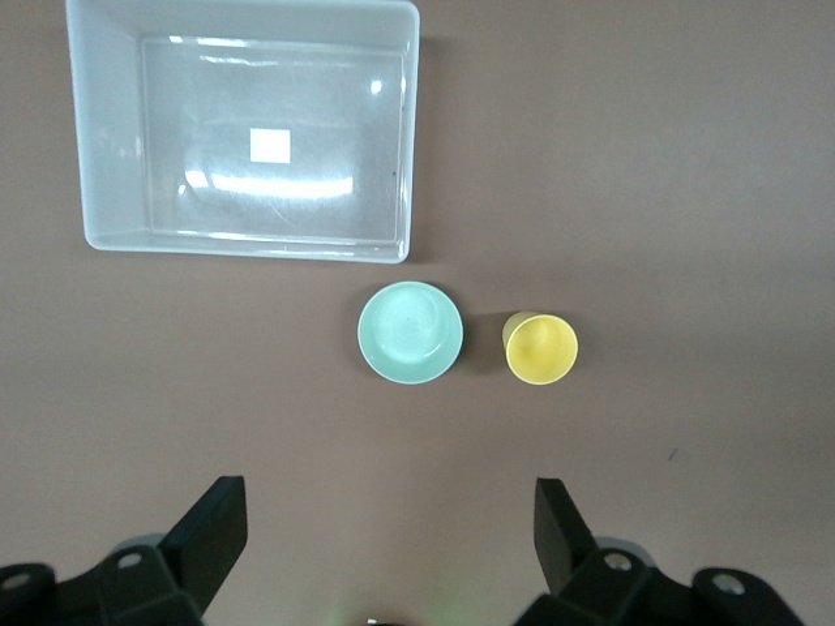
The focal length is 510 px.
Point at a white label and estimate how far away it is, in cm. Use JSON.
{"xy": [268, 142], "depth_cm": 57.4}
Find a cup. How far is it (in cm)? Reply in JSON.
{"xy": [540, 342], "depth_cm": 57.4}
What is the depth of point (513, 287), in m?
0.612
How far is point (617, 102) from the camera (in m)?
0.572
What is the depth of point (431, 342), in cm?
62.0
